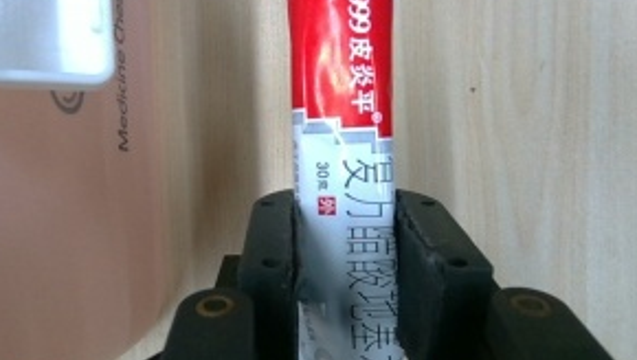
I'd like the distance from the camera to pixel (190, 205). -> Pixel (190, 205) sits about 19.0 cm away.
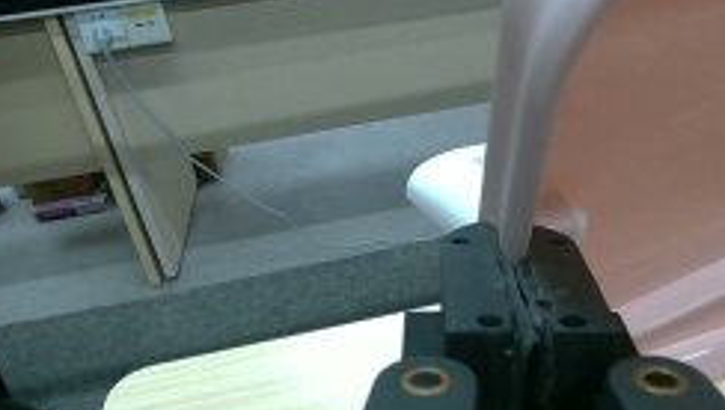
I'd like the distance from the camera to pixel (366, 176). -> Pixel (366, 176) sits about 204.9 cm away.
